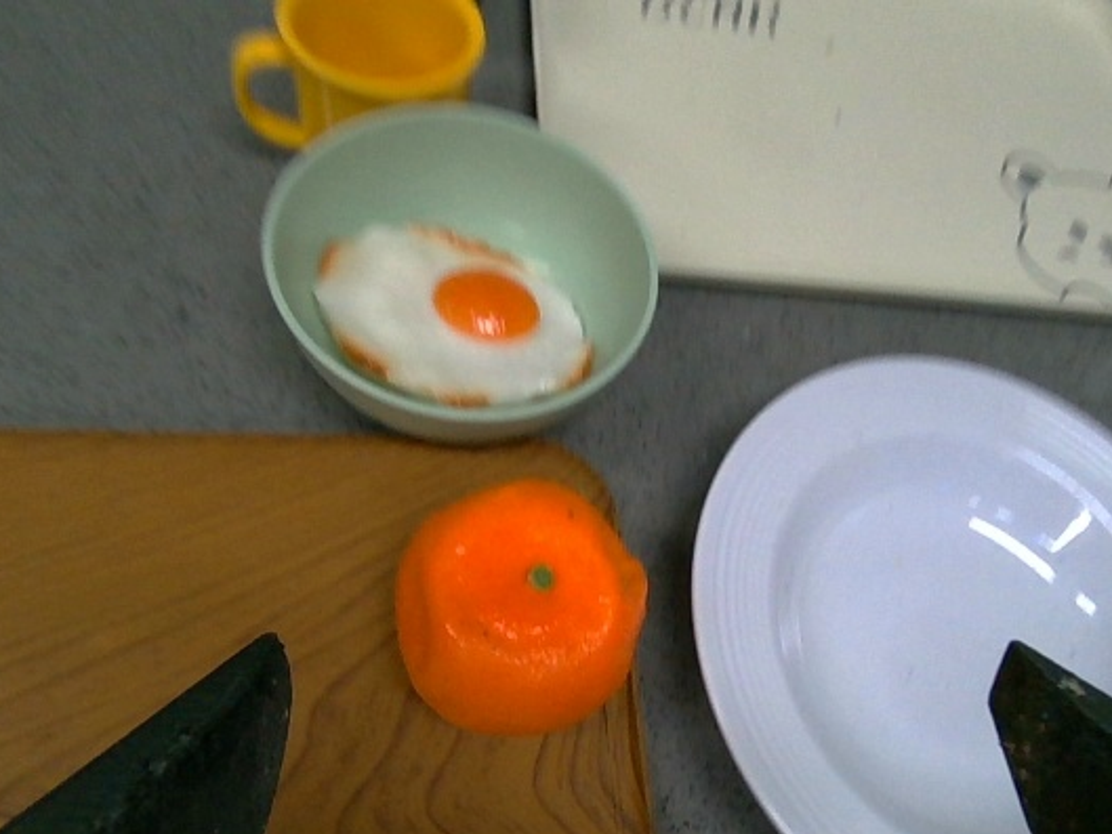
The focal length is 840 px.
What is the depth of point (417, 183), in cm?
31.9
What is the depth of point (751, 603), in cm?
27.5
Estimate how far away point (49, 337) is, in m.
0.302
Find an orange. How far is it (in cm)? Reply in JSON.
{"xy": [522, 589], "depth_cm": 22.1}
